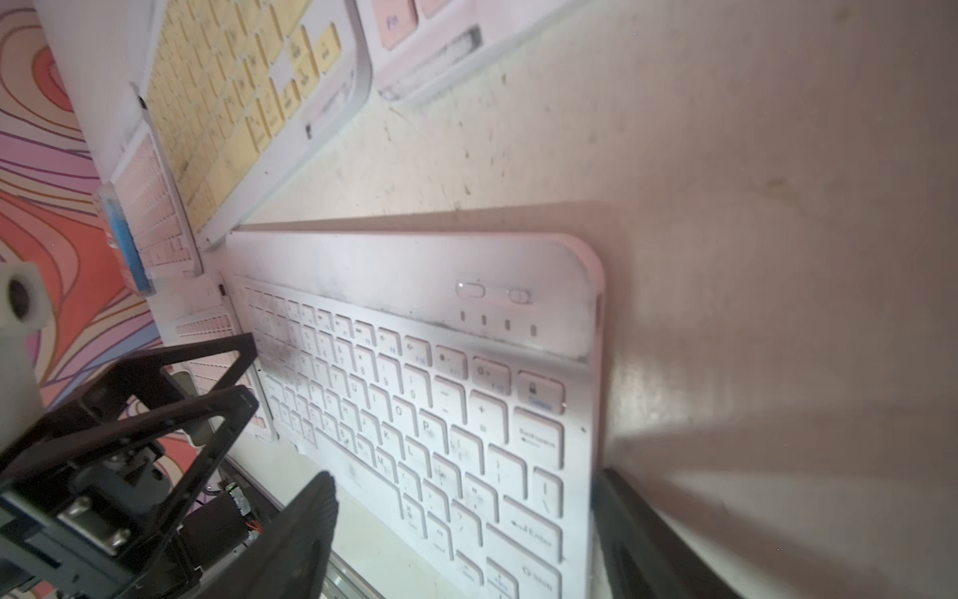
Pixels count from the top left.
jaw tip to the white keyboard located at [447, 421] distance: 3.2 cm
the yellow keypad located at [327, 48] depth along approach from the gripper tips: 8.3 cm
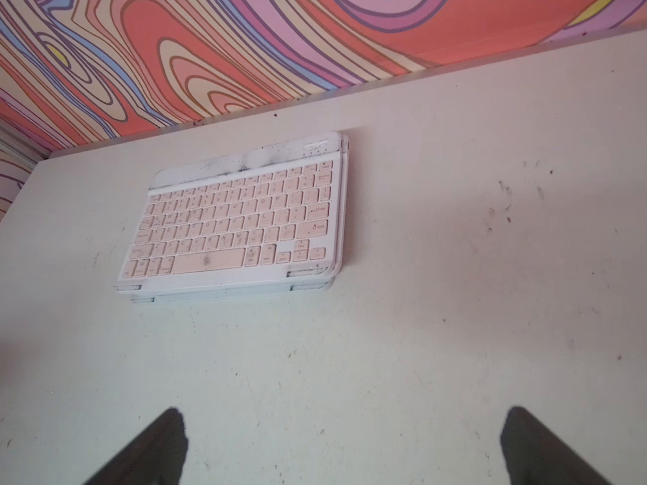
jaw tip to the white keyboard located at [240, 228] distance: 27.3 cm
